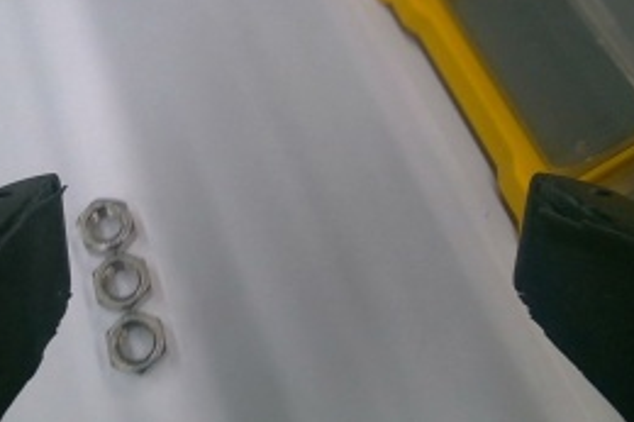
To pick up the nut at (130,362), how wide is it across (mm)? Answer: About 21 mm
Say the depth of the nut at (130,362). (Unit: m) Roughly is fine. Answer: About 0.20 m
